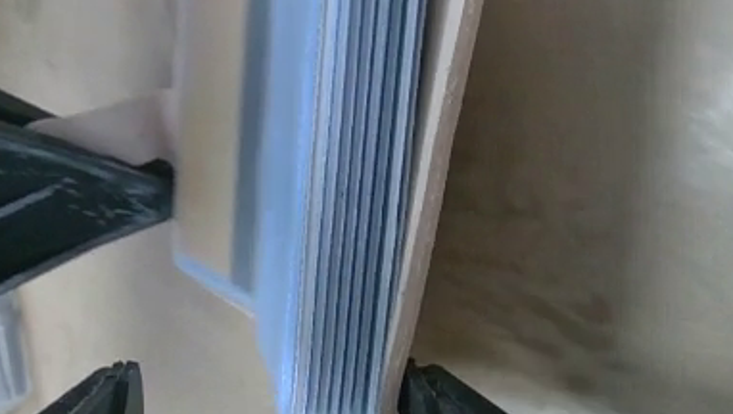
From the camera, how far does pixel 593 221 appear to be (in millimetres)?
152

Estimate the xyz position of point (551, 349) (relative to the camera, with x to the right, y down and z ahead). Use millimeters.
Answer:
(34, 27, 162)

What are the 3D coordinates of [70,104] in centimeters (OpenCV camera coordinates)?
(-13.2, -4.6, 35.8)

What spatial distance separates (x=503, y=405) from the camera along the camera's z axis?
172mm

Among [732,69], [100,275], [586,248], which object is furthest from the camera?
[100,275]

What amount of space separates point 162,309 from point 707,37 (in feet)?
0.719

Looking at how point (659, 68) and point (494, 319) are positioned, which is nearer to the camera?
point (659, 68)

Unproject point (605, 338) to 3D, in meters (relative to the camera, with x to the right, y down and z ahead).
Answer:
(0.042, 0.023, 0.152)

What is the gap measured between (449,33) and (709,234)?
0.052 meters

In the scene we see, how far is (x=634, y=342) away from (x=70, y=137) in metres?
0.169

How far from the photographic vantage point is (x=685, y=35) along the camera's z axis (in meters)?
0.136

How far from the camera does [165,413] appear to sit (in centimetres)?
30.2

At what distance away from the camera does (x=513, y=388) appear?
0.170m

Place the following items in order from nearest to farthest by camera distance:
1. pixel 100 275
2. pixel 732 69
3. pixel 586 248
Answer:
1. pixel 732 69
2. pixel 586 248
3. pixel 100 275

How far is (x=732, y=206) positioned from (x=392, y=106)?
5.6 centimetres

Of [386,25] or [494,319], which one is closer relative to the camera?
[386,25]

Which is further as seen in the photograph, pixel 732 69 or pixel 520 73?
pixel 520 73

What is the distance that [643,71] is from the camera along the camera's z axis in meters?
0.142

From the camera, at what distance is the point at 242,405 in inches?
10.13

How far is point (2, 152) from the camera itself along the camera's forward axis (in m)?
0.225

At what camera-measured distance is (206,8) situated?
0.240 meters

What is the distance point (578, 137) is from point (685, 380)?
0.045m
